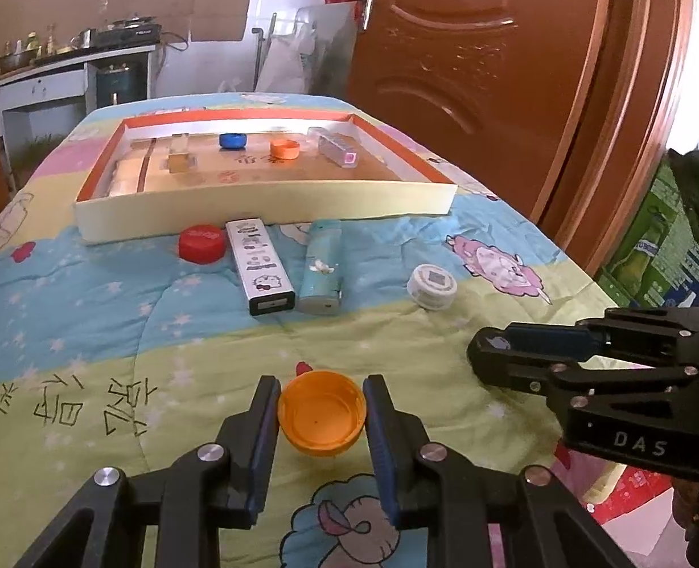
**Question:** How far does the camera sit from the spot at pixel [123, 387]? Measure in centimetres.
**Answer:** Approx. 12.3 cm.

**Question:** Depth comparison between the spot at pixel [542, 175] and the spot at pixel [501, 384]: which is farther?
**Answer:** The spot at pixel [542, 175].

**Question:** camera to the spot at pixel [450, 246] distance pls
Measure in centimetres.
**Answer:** Approx. 26.8 cm.

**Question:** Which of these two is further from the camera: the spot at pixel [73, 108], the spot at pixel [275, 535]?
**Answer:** The spot at pixel [73, 108].

